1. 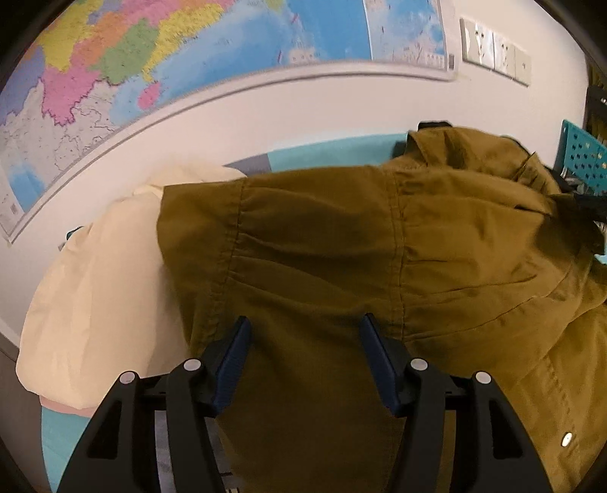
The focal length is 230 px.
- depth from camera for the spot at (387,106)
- Around 26.9 centimeters.
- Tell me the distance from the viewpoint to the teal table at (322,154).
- Around 29.2 centimeters.
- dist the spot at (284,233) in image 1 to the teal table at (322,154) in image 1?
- Around 20.8 centimeters.
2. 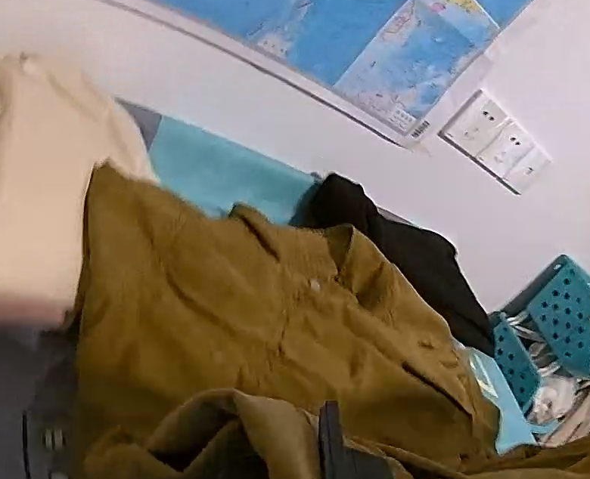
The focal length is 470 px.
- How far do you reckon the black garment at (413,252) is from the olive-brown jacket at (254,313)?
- Around 34.5 centimeters.
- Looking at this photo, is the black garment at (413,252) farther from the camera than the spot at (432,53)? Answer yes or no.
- Yes.
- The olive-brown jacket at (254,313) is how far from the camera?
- Around 31.8 centimeters.
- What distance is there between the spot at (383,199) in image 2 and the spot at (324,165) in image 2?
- Around 12.2 centimeters.
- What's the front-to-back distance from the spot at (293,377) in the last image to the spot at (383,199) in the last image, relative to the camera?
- Around 34.7 centimeters.
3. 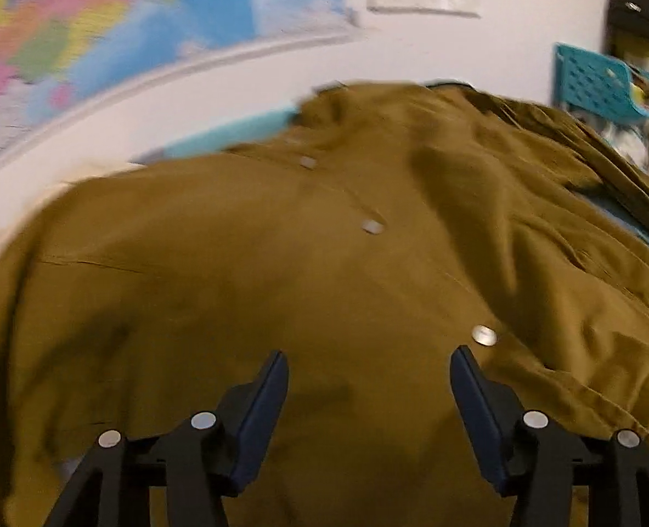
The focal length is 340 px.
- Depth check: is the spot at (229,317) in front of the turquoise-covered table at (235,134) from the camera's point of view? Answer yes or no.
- Yes.
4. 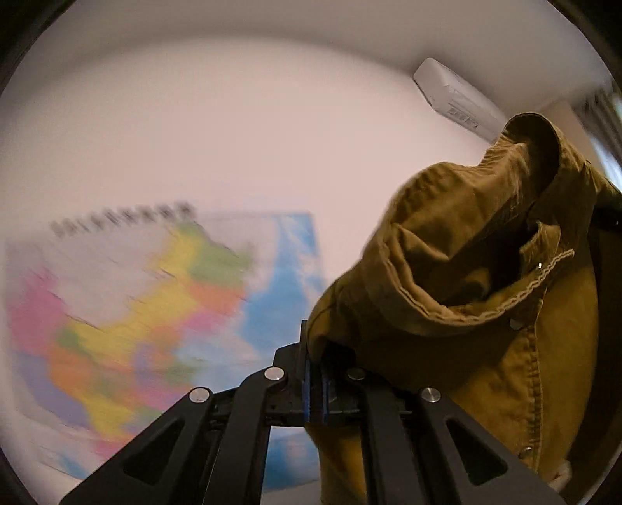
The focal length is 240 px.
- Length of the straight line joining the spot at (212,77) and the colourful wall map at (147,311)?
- Around 67.1 centimeters.
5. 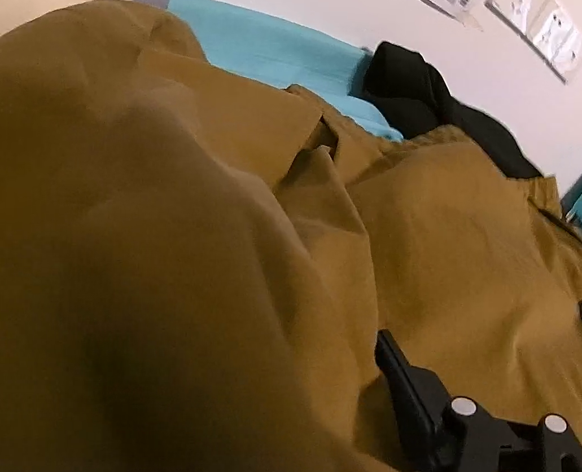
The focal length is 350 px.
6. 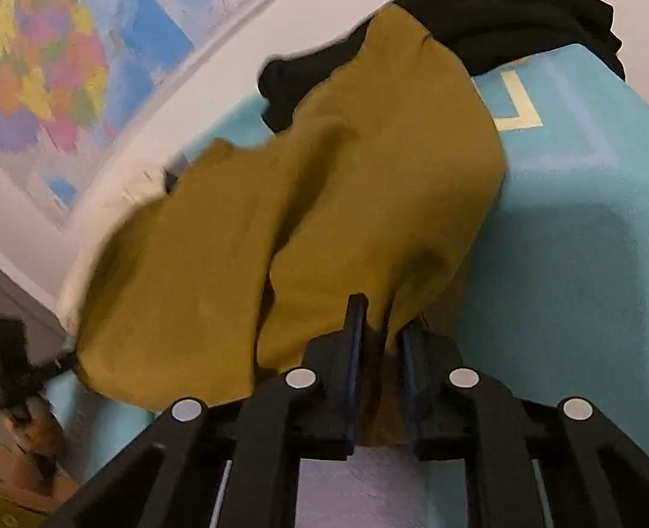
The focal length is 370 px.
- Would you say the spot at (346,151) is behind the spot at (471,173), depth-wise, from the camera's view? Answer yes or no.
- Yes.
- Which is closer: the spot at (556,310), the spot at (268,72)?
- The spot at (556,310).
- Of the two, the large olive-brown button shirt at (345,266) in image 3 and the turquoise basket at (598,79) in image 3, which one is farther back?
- The turquoise basket.
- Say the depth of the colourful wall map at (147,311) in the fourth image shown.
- Around 36.2 centimeters.
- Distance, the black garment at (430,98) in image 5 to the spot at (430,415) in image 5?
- Around 32.3 centimeters.
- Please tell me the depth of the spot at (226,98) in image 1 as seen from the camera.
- Around 23.0 centimeters.
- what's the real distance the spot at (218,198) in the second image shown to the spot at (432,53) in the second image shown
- Around 30.1 centimeters.
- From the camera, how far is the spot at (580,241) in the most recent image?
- Around 12.3 centimeters.
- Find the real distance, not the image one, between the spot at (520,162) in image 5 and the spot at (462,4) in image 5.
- Around 20.4 centimeters.
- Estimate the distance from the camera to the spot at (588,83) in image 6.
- Around 15.5 centimeters.
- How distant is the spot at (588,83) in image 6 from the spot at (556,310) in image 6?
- Around 14.3 centimeters.
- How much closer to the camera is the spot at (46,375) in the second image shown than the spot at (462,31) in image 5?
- 8.7 centimeters.
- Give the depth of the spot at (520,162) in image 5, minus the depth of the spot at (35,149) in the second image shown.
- 10.2 centimeters.
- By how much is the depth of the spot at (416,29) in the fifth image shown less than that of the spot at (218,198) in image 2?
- 19.1 centimeters.
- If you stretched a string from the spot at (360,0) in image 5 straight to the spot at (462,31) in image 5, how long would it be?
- Around 14.1 centimeters.
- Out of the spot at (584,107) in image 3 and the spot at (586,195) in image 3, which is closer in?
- The spot at (586,195) in image 3.
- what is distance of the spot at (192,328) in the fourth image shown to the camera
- Around 38.3 centimeters.
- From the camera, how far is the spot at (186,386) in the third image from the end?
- Around 35.5 centimeters.
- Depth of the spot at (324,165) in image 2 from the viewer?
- Around 58.6 centimeters.
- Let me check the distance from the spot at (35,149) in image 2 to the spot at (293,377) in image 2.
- Around 23.2 centimeters.
